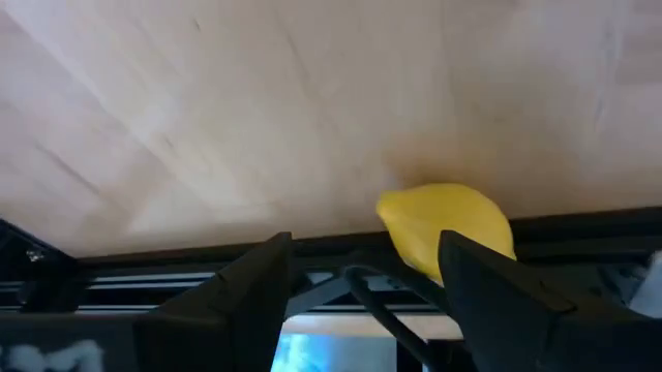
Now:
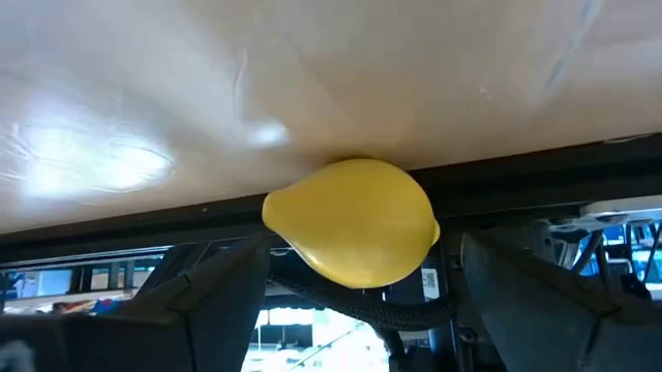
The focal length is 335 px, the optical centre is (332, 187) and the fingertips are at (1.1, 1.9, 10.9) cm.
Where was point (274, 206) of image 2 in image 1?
[388, 202]
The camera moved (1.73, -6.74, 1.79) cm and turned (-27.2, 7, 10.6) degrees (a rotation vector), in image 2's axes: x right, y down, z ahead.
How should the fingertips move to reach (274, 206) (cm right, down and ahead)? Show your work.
Match in image 1: (388, 202)
Lens distortion: small
With the camera's turn undone = (388, 202) rotated by (27.2, -7, -10.6) degrees = (336, 27)
Disparity in y = 27 − 206 = -179 px
Pixels from centre = 27 − 187 = -160 px
Depth = (focal length × move down − pixels from centre × move ahead) ÷ disparity = (335 × (-6.74) − (-160) × 1.79) ÷ (-179) = (-2257.9 − (-286.4)) ÷ (-179) = -1971.5 ÷ (-179) = 11.0 cm
Right of the camera = (x − centre x) × depth ÷ focal length = (274 − 332) × 11.0 ÷ 335 = -1.9 cm
Down from the camera = (y − centre y) × depth ÷ focal length = (206 − 187) × 11.0 ÷ 335 = 0.6 cm
From the fingertips = (right, down, depth) − fingertips = (-1.9, 0.6, 11.0) − (1.1, 1.9, 10.9) = (-3.0, -1.3, 0.1) cm
If I closed now, would that point be between the fingertips? maybe
